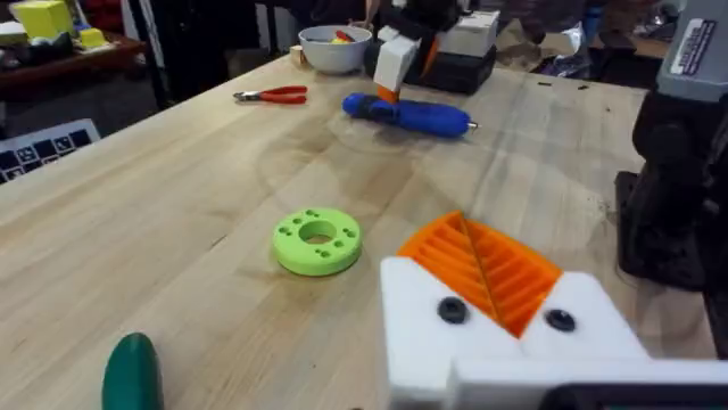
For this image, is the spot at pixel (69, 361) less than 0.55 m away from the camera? yes
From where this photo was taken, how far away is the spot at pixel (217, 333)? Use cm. ~34.4 cm
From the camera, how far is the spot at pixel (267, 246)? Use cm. ~43.1 cm
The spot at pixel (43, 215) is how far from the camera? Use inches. ~18.6 in
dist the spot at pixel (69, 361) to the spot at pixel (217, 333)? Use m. ~0.110 m
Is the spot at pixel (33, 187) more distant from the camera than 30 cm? yes
